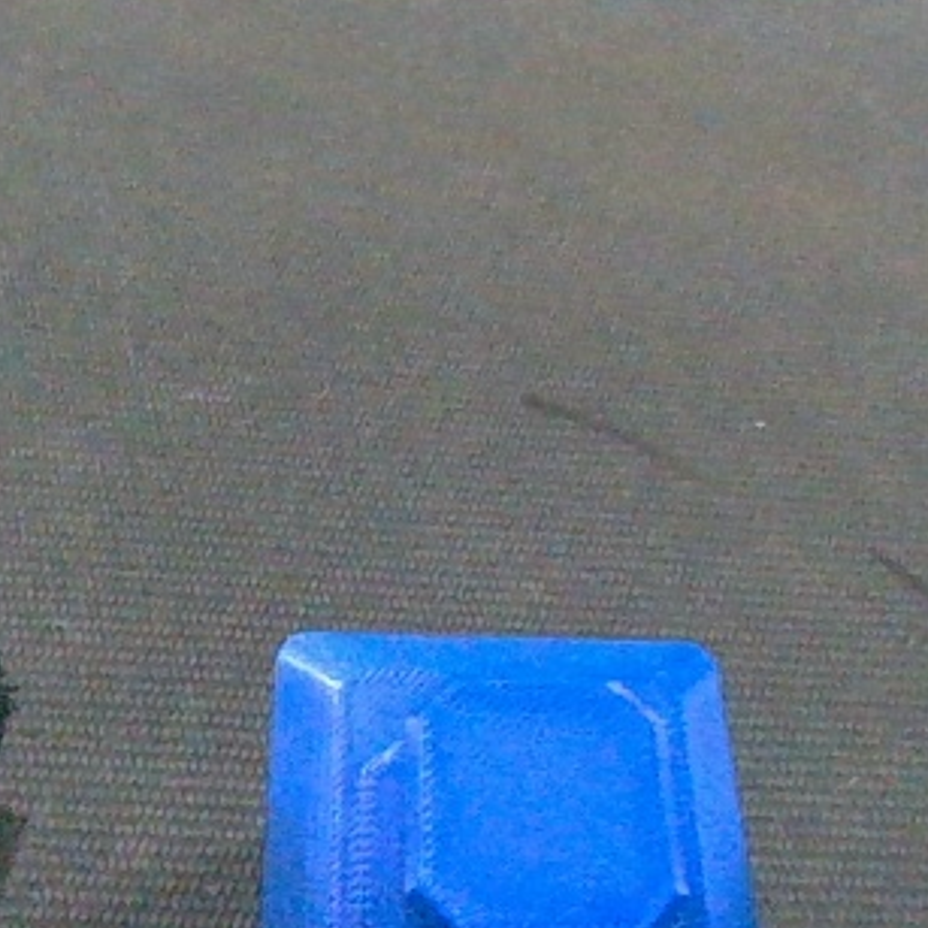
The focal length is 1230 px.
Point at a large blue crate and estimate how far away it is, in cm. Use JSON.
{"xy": [512, 920], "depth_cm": 8.9}
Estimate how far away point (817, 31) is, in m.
0.335
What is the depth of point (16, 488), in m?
0.214
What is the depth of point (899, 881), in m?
0.185
